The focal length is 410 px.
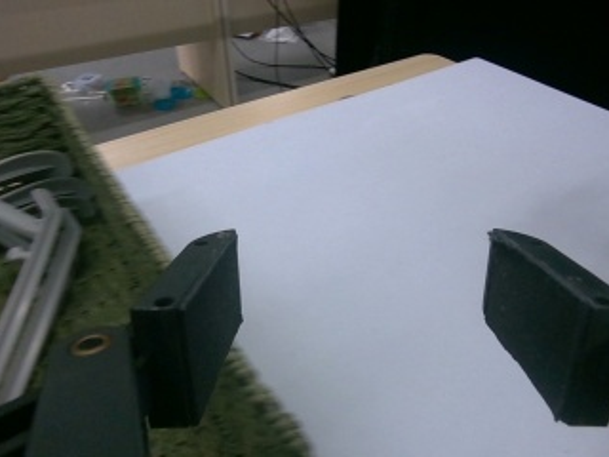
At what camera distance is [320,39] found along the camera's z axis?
1762 mm

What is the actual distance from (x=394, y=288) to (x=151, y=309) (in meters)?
0.264

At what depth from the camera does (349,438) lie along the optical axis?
0.234 metres

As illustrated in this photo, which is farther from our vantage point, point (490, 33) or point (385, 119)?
point (490, 33)

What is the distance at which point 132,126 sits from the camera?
1.700 metres

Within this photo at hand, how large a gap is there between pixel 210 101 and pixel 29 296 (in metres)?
1.631

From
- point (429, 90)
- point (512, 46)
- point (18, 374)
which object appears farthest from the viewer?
point (512, 46)

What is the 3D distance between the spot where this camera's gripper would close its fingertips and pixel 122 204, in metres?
0.136

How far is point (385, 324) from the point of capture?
0.950 feet

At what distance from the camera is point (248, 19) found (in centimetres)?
138.1

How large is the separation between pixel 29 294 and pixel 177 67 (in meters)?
1.769

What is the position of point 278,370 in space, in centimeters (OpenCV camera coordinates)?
(-1.6, 9.0, 26.4)

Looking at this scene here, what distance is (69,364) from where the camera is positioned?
0.211 ft

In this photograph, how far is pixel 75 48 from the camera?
1153mm

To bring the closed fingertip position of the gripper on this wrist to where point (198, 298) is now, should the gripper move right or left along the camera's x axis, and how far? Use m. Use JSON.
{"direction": "left", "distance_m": 0.036}

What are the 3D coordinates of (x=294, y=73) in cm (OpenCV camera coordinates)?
(-4.7, -73.6, 196.5)

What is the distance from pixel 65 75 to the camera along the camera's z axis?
5.511 feet

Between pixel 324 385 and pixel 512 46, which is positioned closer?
pixel 324 385

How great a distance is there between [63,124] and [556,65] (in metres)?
1.011

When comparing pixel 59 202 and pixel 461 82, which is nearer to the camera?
pixel 59 202

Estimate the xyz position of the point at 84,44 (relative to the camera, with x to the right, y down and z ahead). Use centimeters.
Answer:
(-59.6, -50.0, 115.8)

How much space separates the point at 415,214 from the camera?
0.377 m

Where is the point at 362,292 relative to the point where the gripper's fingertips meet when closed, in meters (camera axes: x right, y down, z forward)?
(0.027, 0.041, 0.198)

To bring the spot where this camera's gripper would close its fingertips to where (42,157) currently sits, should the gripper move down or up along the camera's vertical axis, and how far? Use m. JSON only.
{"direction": "up", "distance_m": 0.059}

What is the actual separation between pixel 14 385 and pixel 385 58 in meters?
1.306

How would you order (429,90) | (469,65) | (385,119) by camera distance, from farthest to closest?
(469,65) → (429,90) → (385,119)

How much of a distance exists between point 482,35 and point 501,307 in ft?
3.795
